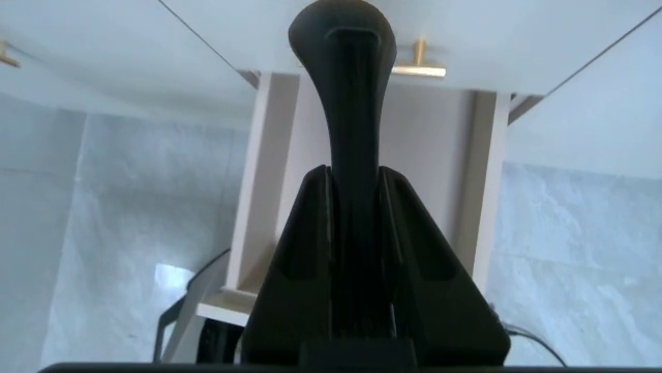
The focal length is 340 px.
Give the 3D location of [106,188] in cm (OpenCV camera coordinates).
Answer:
(-78.1, 0.9, 116.8)

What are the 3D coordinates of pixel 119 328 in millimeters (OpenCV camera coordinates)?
(-731, 497, 1161)

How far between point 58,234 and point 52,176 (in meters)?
0.205

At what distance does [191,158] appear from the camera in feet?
3.671

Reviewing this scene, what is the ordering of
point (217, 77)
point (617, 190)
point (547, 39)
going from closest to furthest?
point (547, 39) → point (217, 77) → point (617, 190)

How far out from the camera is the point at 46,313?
1153 millimetres

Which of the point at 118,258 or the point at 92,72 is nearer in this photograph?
the point at 92,72

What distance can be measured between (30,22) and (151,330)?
101.5cm

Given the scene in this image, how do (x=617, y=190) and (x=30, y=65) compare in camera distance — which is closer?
(x=30, y=65)

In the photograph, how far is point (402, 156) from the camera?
623mm

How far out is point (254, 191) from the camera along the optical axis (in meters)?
0.529

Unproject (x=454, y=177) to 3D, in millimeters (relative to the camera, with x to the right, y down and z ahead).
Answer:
(224, -14, 609)

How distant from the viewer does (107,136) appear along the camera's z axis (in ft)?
3.835

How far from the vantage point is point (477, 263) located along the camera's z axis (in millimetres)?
453

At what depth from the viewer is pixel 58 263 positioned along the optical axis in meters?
1.167

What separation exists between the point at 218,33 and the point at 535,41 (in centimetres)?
35.8

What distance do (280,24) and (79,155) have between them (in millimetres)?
1163

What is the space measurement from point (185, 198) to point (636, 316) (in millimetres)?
1338

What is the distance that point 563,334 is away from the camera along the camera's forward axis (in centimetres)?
90.8

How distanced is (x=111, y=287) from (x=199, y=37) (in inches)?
43.07

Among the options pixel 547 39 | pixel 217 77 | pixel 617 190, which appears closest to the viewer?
pixel 547 39

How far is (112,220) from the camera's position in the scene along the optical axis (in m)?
1.165

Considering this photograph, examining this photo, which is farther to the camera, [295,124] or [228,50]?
[295,124]
